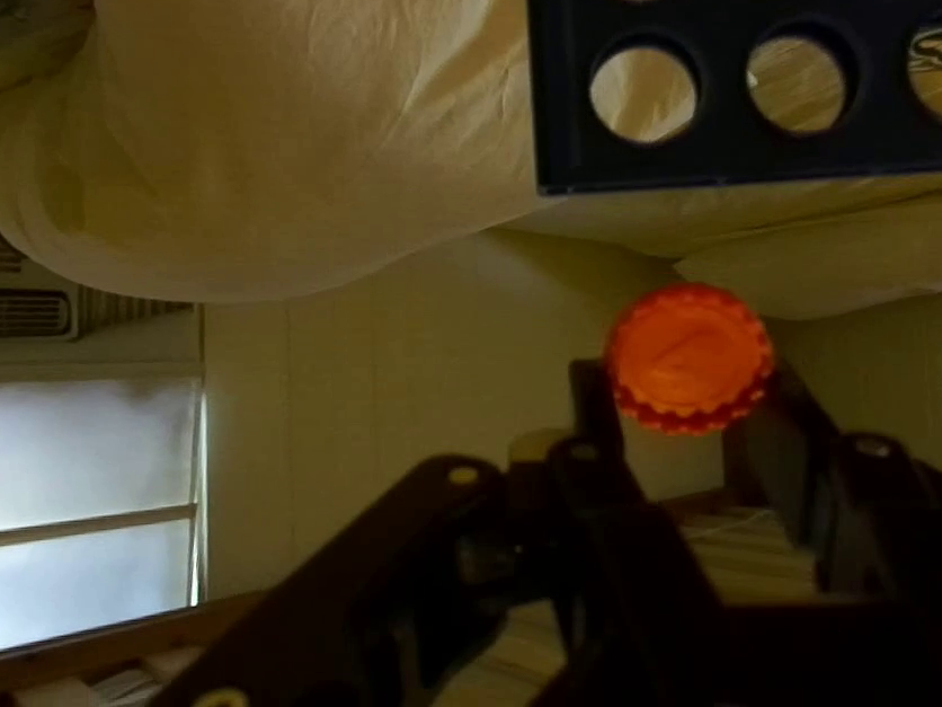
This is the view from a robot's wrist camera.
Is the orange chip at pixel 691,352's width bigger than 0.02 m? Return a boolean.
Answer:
True
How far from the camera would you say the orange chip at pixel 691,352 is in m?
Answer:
0.161
